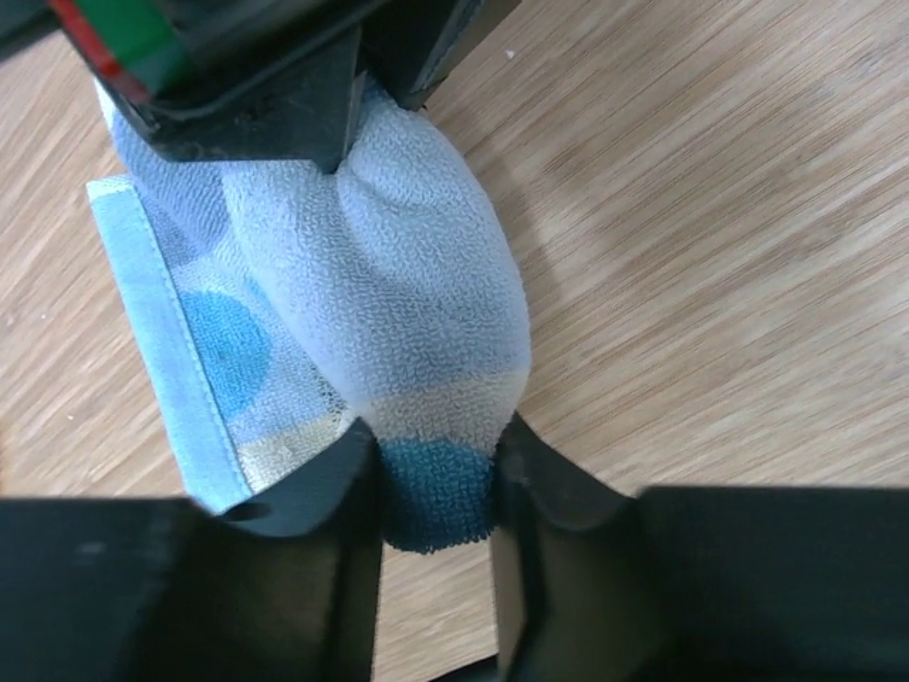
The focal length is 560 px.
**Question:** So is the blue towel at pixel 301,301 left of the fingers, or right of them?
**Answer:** Left, that's it.

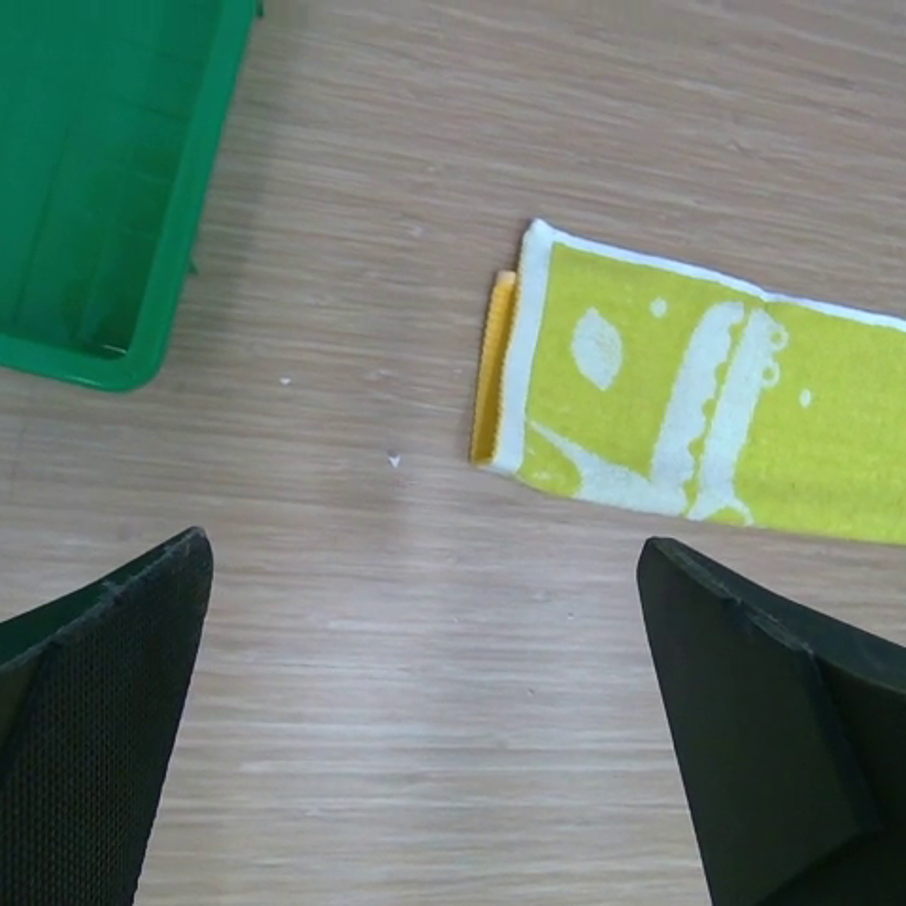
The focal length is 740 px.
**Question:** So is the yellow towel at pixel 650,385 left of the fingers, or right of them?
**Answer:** Right, that's it.

